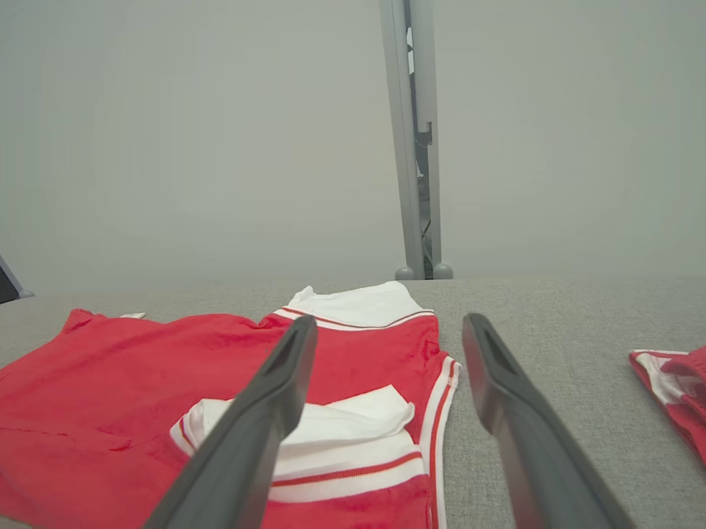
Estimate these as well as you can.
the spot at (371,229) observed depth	0.702 meters
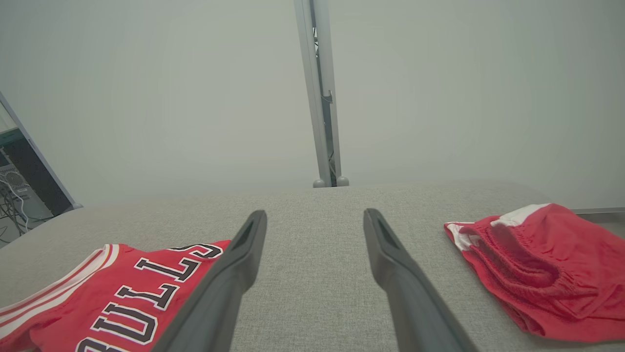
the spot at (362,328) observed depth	0.218 meters
